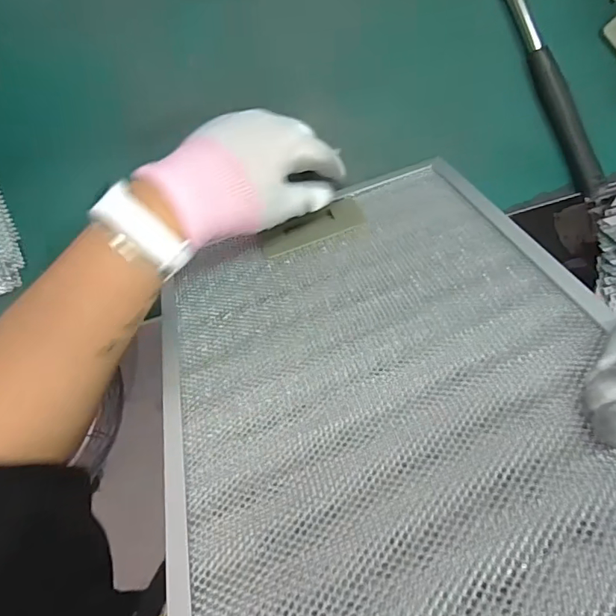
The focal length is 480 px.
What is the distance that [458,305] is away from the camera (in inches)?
11.66

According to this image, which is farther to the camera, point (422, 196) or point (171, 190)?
point (422, 196)

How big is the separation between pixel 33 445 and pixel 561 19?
1.725 feet

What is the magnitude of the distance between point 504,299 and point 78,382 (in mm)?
259

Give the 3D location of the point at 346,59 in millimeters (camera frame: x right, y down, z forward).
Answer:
(35, -227, 431)

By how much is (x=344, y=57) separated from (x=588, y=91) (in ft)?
0.719

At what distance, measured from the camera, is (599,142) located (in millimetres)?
427

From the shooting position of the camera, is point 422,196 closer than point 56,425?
No

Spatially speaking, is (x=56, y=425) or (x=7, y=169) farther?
(x=7, y=169)

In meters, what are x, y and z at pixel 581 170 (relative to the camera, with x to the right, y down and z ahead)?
(0.239, -0.121, 0.416)

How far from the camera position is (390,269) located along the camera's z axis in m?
0.337

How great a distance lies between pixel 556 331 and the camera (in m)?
0.261

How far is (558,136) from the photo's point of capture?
41.8 centimetres

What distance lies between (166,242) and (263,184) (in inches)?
3.02

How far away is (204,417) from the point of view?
0.292m

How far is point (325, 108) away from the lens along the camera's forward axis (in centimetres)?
44.2

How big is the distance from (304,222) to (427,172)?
114 mm

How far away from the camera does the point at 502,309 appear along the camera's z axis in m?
0.283

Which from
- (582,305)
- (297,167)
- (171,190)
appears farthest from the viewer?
(297,167)

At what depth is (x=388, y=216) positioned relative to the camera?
0.377 meters

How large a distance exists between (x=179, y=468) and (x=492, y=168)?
14.50 inches

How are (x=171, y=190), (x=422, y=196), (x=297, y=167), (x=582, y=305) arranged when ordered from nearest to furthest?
(x=582, y=305) → (x=171, y=190) → (x=297, y=167) → (x=422, y=196)

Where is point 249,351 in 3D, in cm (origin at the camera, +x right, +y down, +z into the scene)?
(-3.8, 2.8, 32.2)
